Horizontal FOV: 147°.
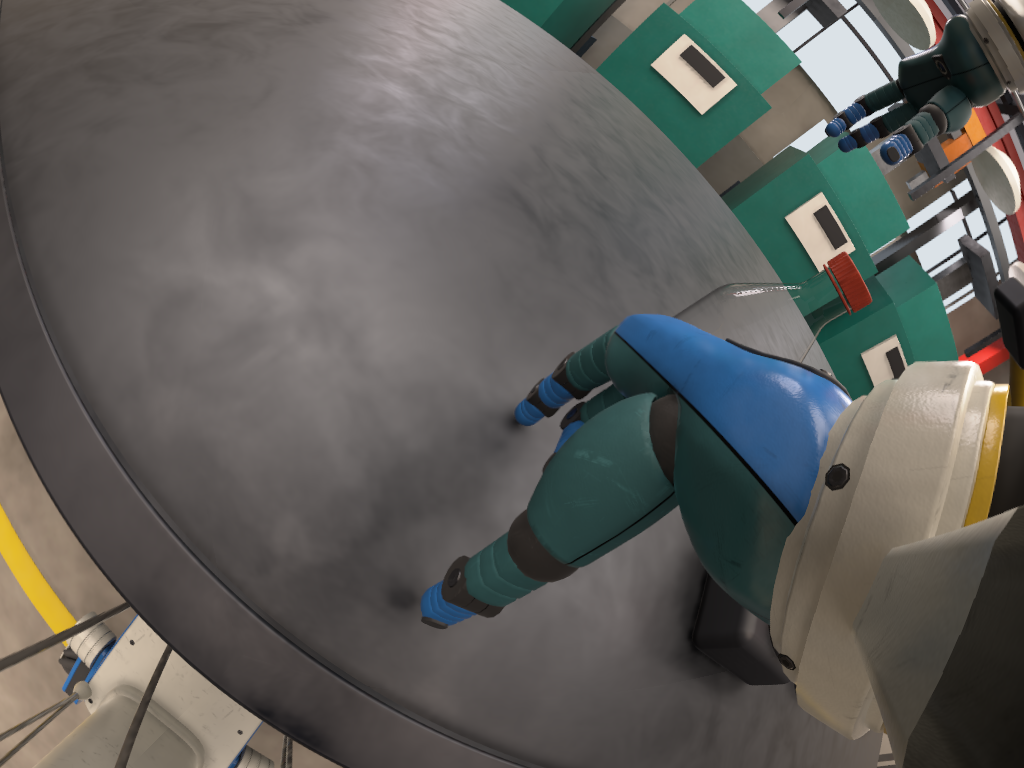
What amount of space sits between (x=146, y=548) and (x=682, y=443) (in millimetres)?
146

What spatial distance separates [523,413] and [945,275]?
4.739 m

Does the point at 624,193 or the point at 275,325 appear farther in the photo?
the point at 624,193

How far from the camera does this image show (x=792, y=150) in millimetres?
2498

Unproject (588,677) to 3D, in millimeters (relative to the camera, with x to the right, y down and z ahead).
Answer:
(40, 152, 166)

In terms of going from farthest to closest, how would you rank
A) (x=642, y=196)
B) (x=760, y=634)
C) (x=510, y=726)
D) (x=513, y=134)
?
(x=642, y=196)
(x=513, y=134)
(x=760, y=634)
(x=510, y=726)

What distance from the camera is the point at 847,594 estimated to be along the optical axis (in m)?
0.030

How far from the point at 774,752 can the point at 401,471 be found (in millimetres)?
463

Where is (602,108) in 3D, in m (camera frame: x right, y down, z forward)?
(0.190, -0.578, 0.687)

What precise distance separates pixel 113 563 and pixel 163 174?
0.197 meters

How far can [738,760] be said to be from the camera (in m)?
0.190

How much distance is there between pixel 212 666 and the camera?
73 mm

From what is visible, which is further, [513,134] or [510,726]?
[513,134]

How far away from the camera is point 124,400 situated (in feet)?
0.337

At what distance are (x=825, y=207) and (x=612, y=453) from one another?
3.513 metres

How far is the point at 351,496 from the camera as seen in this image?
0.147m

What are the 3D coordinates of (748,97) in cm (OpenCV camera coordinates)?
(178.7, -216.5, 210.1)

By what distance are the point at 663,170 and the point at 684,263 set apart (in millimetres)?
362

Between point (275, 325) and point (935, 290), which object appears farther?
point (935, 290)

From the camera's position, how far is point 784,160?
248.6cm

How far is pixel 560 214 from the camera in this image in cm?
34.0

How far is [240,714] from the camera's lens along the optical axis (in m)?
0.346

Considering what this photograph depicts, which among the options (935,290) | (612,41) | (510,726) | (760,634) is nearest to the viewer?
(510,726)
